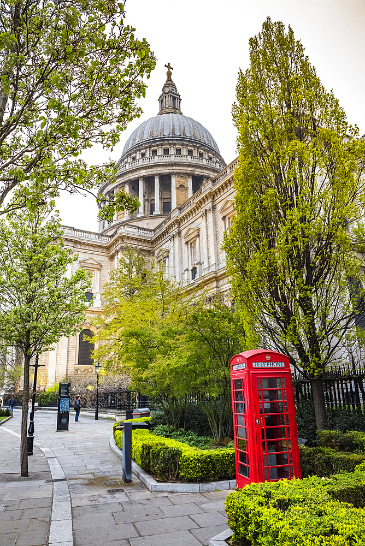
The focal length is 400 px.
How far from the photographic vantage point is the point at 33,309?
995 centimetres

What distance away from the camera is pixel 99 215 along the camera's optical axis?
607cm

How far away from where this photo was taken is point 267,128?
31.6 feet

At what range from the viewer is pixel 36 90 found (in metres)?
5.96

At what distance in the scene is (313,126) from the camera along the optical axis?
959 cm

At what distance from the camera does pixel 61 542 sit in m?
5.02

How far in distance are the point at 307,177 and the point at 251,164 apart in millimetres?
1386

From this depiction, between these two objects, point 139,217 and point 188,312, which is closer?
point 188,312

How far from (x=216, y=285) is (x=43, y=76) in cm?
2640

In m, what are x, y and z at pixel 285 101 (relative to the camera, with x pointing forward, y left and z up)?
(9.76, -2.52, 4.21)

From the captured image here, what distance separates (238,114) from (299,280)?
4819 mm

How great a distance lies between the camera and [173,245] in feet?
131

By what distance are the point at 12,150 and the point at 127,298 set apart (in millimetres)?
15998

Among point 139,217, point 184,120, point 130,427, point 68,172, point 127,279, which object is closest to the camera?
point 68,172

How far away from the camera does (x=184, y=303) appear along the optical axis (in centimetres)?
1709

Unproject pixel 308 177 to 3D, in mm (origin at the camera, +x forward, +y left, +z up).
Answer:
(9070, -2866, 2182)

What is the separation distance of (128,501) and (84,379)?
99.9 ft

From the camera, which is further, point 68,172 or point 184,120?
point 184,120

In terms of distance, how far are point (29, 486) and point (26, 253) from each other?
5.29 meters

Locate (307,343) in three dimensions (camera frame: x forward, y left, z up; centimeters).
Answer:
(863, -270, -152)

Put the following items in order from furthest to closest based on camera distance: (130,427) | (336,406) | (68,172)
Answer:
(336,406), (130,427), (68,172)

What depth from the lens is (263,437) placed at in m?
6.02

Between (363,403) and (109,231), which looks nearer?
(363,403)
